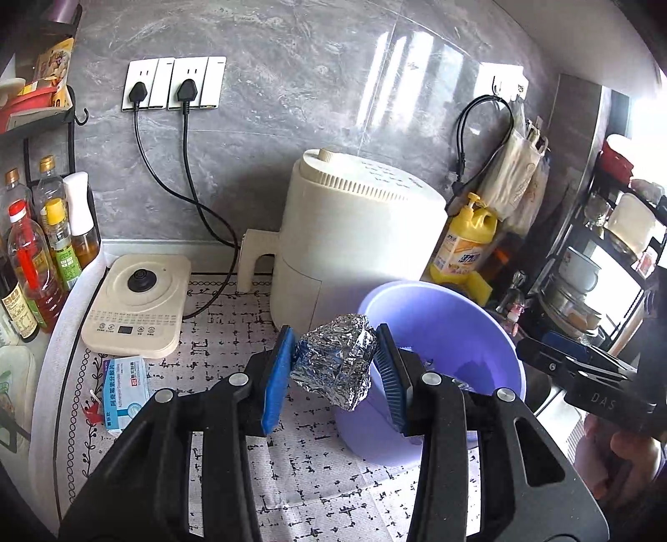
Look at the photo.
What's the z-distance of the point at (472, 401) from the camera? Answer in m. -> About 0.065m
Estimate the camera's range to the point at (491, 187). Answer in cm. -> About 50.3cm
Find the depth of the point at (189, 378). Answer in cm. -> About 27.8cm
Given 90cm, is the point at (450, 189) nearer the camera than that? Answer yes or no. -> Yes
